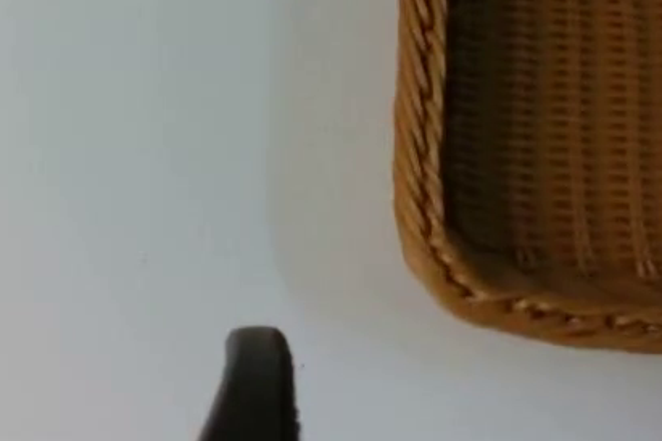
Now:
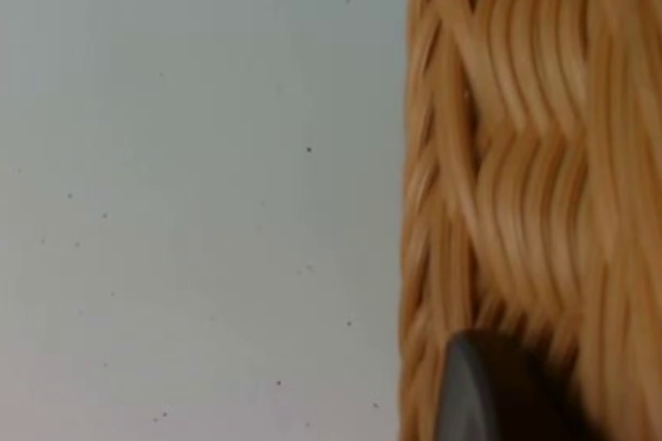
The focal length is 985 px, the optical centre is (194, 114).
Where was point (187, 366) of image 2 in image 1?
[337, 87]
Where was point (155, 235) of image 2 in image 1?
[320, 9]
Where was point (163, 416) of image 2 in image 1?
[320, 113]
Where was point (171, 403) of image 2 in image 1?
[325, 107]
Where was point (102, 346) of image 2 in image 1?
[282, 67]
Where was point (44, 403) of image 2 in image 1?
[245, 93]
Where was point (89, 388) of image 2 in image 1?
[273, 90]
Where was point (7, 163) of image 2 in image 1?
out of view
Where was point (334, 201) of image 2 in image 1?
out of view
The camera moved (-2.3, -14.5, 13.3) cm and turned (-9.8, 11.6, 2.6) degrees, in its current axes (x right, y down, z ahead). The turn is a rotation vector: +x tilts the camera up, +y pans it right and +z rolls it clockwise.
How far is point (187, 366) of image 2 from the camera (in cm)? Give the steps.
Match in image 1: (337, 87)
Lens distortion: small
Corrected for the turn = (337, 87) rotated by (9.8, -11.6, -2.6) degrees = (132, -86)
Parallax in y = -86 - 366 = -452 px
Pixels from centre = -86 - 114 = -200 px
Depth = (focal length * move down - pixels from centre * move ahead) / parallax = (985 * (-14.5) - (-200) * 13.3) / (-452) = (-14282.5 - (-2660)) / (-452) = -11622.5 / (-452) = 25.7 cm
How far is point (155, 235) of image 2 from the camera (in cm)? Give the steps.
Match in image 1: (320, 9)
Lens distortion: small
Corrected for the turn = (320, 9) rotated by (9.8, -11.6, -2.6) degrees = (111, -167)
Parallax in y = -167 - 235 = -402 px
Pixels from centre = -167 - 114 = -281 px
Depth = (focal length * move down - pixels from centre * move ahead) / parallax = (985 * (-14.5) - (-281) * 13.3) / (-402) = (-14282.5 - (-3737.3)) / (-402) = -10545.2 / (-402) = 26.2 cm
